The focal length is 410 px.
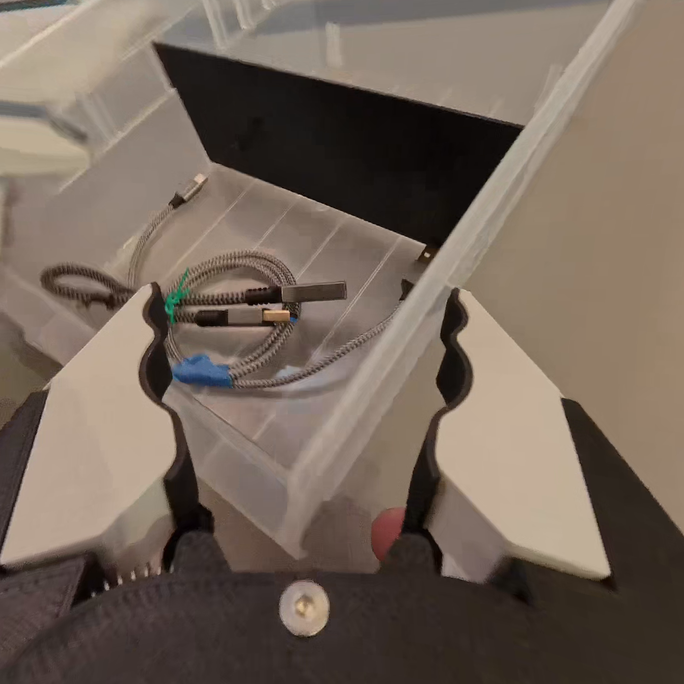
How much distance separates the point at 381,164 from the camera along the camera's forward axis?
0.605ft

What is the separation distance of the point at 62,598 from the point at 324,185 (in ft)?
0.678

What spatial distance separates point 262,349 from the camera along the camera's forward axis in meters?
0.196

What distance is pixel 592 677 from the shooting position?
0.161ft

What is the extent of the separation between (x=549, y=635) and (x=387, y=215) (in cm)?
18.7

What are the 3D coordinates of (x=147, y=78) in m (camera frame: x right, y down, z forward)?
(-0.106, -0.142, 0.206)

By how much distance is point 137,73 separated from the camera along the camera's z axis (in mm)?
200

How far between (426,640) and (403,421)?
13.7cm

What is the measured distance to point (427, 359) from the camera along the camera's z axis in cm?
19.6

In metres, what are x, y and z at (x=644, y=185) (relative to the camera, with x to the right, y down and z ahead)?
(0.155, -0.083, 0.228)

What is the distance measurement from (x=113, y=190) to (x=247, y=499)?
0.195 metres

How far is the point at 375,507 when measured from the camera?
0.172 m

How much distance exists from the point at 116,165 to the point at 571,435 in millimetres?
248

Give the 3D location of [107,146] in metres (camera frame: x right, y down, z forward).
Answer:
(-0.129, -0.107, 0.208)

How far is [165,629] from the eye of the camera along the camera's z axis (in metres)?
0.047

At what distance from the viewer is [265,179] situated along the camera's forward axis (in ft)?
0.798

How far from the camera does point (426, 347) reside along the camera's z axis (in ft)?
0.630
